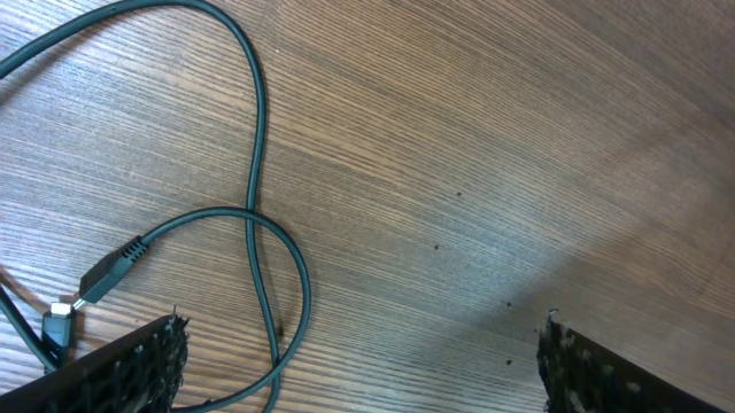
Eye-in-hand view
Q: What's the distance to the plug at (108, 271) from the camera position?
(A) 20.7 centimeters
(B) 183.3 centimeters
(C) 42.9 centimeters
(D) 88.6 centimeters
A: A
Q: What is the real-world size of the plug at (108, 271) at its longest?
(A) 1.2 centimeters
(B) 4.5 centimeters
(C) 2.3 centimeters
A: B
